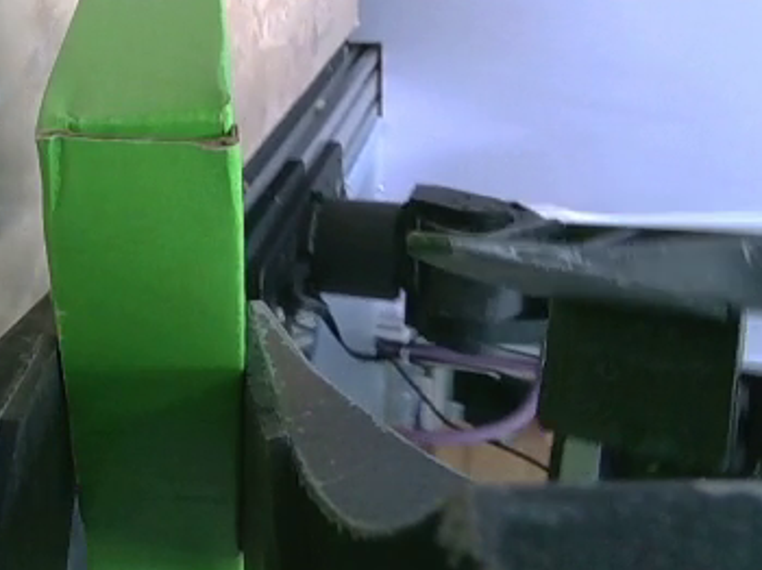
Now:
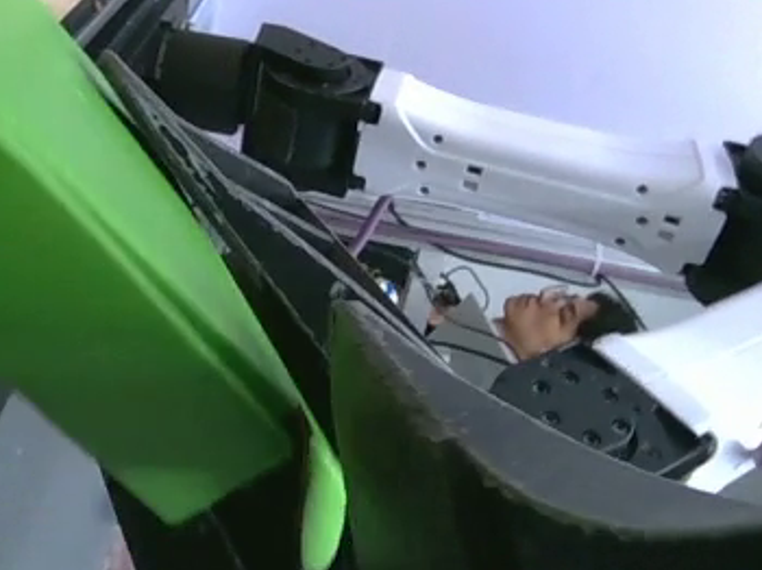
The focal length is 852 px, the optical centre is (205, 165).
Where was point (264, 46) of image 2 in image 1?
[420, 200]
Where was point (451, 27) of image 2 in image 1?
[633, 149]
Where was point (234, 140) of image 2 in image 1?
[397, 304]
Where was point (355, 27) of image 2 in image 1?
[526, 160]
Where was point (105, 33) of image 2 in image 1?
[254, 214]
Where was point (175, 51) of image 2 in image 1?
[327, 221]
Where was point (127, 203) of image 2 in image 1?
moved
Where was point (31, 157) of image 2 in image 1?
moved
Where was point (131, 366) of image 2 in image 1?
on the gripper
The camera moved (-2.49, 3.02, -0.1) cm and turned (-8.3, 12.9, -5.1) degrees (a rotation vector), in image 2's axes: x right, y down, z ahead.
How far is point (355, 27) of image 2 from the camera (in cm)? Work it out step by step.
In image 1: (526, 160)
Lens distortion: small
With the camera's turn undone = (526, 160) rotated by (8.3, -12.9, 5.1) degrees = (327, 58)
Shift in y = 58 − 27 = 31 px
Pixels from centre = 58 − 165 = -107 px
Depth = (focal length × move down − pixels from centre × move ahead) / shift = (852 × 3.02 − (-107) × (-0.1)) / 31 = (2573.04 − 10.7) / 31 = 2562.34 / 31 = 82.7 cm
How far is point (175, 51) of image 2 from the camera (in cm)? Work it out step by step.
In image 1: (327, 221)
Lens distortion: small
With the camera's turn undone = (327, 221) rotated by (8.3, -12.9, 5.1) degrees = (134, 99)
Shift in y = 99 − 51 = 48 px
Pixels from centre = 99 − 165 = -66 px
Depth = (focal length × move down − pixels from centre × move ahead) / shift = (852 × 3.02 − (-66) × (-0.1)) / 48 = (2573.04 − 6.6) / 48 = 2566.44 / 48 = 53.5 cm
